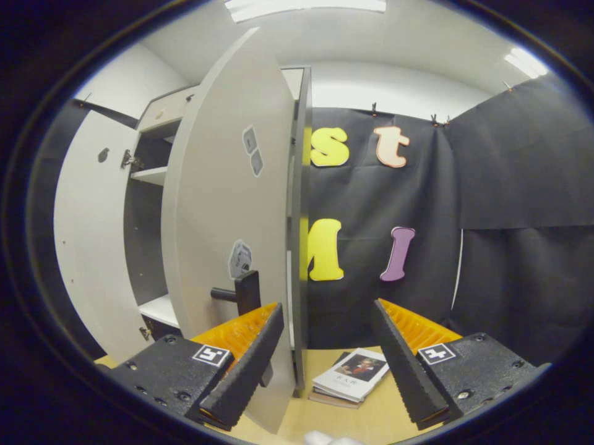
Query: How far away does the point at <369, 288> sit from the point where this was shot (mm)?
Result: 832
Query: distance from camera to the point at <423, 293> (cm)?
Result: 78.4
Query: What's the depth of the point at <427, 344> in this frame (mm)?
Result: 67
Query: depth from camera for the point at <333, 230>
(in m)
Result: 0.851
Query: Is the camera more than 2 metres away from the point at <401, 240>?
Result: Nope.
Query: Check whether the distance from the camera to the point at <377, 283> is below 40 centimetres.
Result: Nope.
